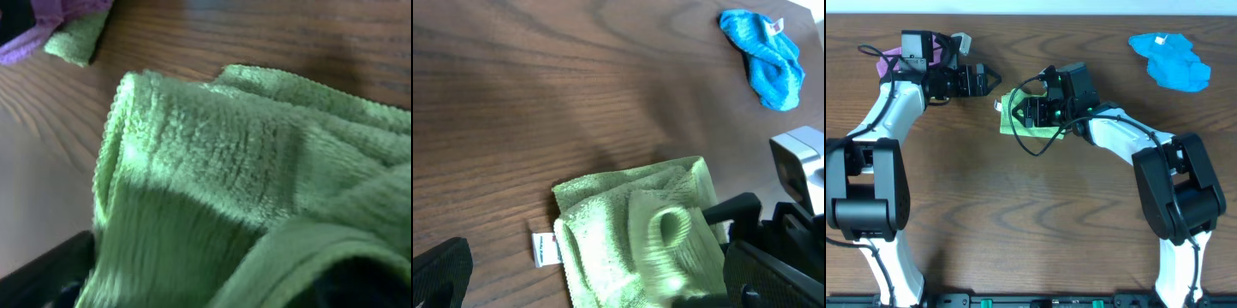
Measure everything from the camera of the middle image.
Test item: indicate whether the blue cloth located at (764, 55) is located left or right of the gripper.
right

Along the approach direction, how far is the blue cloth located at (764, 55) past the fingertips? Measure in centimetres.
approximately 35.2 centimetres

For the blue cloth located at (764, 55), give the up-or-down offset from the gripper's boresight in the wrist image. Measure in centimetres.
up 2.5 centimetres

